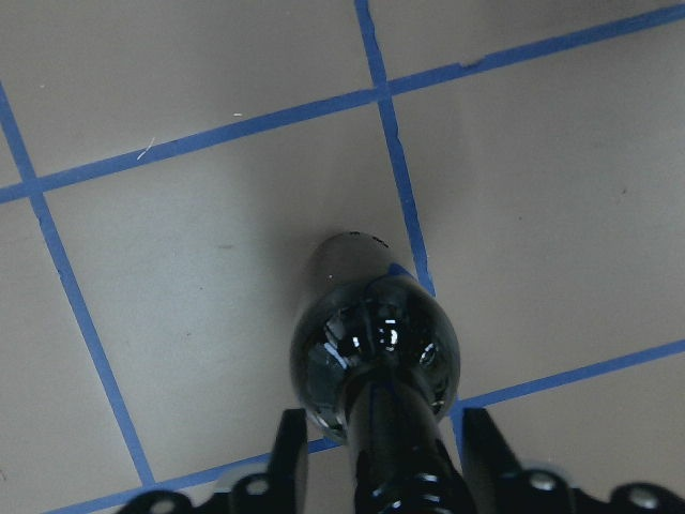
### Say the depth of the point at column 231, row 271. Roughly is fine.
35 cm.

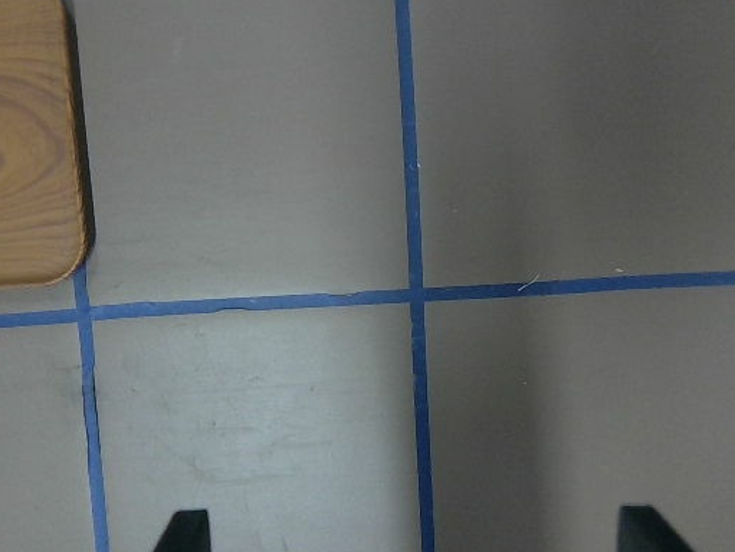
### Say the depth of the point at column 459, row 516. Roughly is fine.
49 cm.

